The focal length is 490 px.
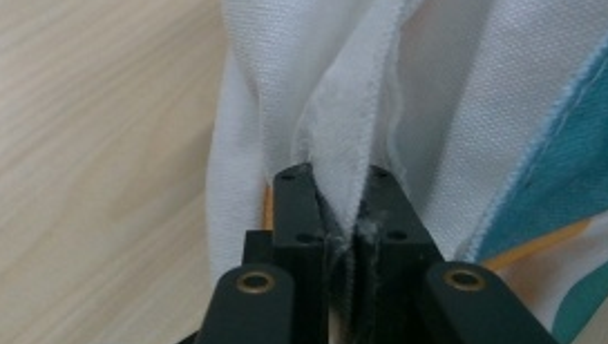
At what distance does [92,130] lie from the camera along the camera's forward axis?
20.9cm

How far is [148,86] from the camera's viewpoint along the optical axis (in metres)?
0.224

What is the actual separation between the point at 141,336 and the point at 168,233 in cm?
3.8

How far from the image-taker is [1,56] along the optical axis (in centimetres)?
23.6

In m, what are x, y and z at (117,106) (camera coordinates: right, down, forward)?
(-0.085, -0.030, 0.217)

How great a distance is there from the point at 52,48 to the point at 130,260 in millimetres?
130

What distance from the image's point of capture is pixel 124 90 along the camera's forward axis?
0.222m

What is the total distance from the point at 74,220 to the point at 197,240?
0.050 metres

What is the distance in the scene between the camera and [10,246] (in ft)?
0.585

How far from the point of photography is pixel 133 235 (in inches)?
7.12

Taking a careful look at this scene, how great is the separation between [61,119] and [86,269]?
77 mm

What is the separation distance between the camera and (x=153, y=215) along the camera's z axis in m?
0.186

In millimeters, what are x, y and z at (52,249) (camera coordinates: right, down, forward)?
(-94, 29, 178)

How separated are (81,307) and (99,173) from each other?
56 millimetres

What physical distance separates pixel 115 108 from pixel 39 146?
0.036 metres

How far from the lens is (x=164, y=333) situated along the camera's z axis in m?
0.161

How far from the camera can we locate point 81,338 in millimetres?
160

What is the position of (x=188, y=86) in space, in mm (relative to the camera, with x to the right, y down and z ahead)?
(-54, -40, 223)

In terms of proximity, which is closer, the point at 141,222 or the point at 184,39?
the point at 141,222
